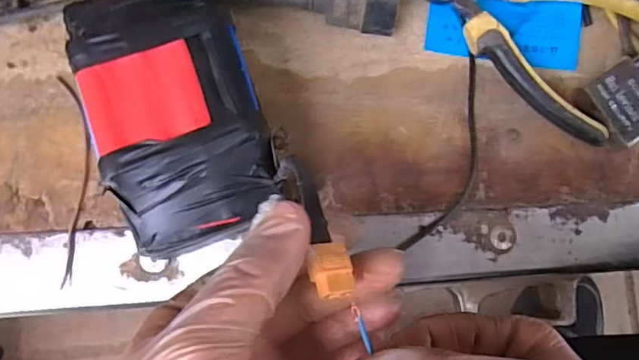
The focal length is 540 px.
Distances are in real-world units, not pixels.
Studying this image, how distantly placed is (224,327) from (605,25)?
31.1 centimetres

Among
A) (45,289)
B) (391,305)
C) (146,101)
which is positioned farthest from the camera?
(45,289)

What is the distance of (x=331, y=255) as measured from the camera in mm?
204

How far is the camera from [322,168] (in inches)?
12.41

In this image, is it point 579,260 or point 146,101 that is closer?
point 146,101

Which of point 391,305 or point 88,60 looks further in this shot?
point 88,60

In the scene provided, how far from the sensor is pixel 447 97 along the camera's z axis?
325 mm

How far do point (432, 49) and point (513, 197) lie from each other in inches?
4.10

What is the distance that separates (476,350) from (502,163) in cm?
15.3

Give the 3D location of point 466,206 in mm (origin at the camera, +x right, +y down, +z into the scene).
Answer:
(88, 16, 313)

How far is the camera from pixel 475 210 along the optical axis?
314 millimetres

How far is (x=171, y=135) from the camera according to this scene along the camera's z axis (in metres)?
0.254

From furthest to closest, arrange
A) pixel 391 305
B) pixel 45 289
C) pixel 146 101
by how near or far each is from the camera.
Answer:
pixel 45 289, pixel 146 101, pixel 391 305

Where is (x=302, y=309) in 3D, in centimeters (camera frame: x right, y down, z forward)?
(-0.6, 5.3, 22.0)

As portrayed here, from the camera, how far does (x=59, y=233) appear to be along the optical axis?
305mm

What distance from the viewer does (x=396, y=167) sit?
31.6cm

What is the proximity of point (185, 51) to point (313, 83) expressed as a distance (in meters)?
0.088

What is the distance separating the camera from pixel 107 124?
0.830 feet

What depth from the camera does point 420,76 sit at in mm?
327

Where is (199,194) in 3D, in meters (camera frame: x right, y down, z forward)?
(-0.055, 0.007, 0.258)

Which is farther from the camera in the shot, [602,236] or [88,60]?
[602,236]

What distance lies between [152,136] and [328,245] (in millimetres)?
100

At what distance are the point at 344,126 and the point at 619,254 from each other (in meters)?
0.188
